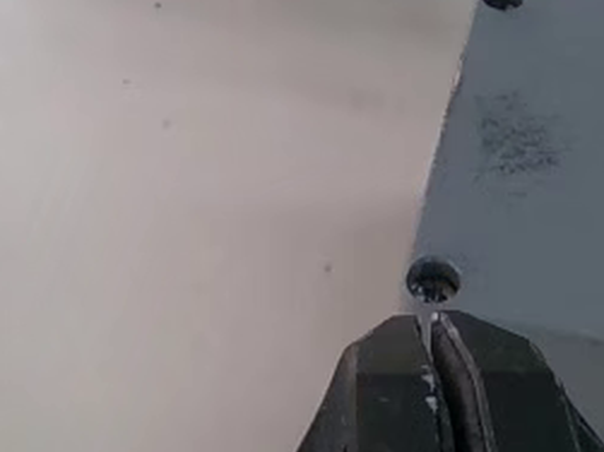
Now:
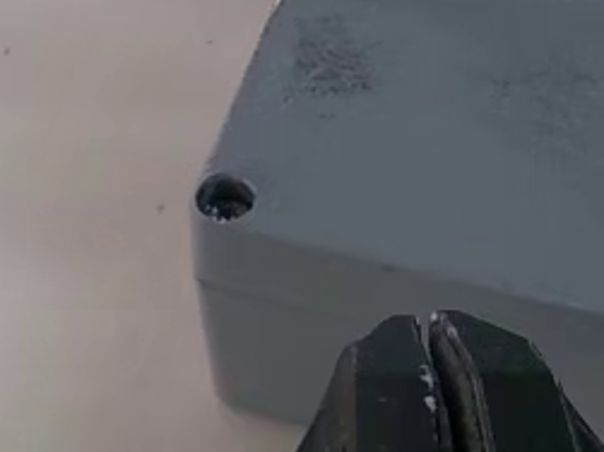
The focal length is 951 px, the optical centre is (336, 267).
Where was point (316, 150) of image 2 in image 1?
[512, 228]
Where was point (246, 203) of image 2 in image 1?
[452, 284]
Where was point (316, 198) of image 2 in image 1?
[518, 276]
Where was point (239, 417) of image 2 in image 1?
out of view
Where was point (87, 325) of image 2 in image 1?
[275, 388]
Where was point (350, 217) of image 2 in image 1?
[553, 293]
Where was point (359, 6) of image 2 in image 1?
[534, 81]
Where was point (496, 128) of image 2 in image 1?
out of view
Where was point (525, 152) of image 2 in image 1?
out of view
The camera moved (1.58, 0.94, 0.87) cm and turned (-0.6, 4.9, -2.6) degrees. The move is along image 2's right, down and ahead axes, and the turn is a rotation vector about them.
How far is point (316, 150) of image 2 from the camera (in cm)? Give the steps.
Match in image 1: (512, 228)
Lens distortion: small
Corrected for the turn = (512, 228) rotated by (0.6, -4.9, 2.6) degrees = (431, 225)
Shift in x = 431 − 316 = 115 px
Pixels from centre = 431 − 336 = 95 px
Depth = (focal length × move right − pixels from centre × move ahead) / shift = (951 × 1.58 − 95 × 0.87) / 115 = (1502.58 − 82.65) / 115 = 1419.93 / 115 = 12.3 cm
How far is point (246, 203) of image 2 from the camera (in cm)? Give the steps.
Match in image 1: (452, 284)
Lens distortion: small
Corrected for the turn = (452, 284) rotated by (0.6, -4.9, 2.6) degrees = (369, 277)
Shift in x = 369 − 246 = 123 px
Pixels from centre = 369 − 336 = 33 px
Depth = (focal length × move right − pixels from centre × move ahead) / shift = (951 × 1.58 − 33 × 0.87) / 123 = (1502.58 − 28.71) / 123 = 1473.87 / 123 = 12.0 cm
